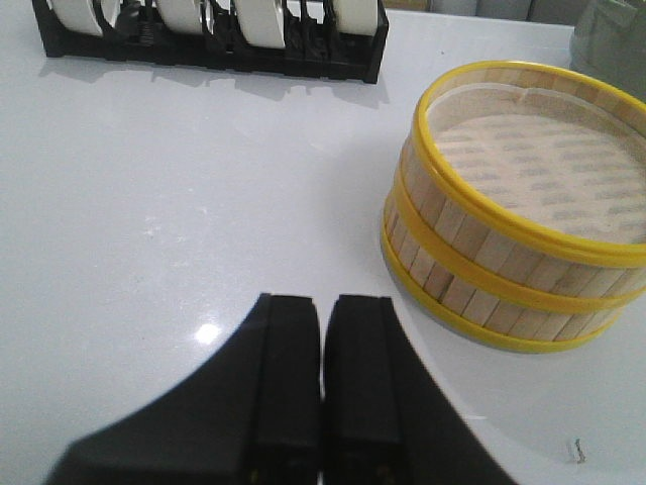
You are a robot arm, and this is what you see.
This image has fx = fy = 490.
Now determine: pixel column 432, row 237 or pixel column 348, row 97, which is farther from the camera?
Probably pixel column 348, row 97.
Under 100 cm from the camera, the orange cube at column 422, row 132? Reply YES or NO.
I can't answer that: there isn't an orange cube in the photo.
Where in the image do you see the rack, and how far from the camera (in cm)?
column 217, row 34, 61.8 cm
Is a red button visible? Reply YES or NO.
NO.
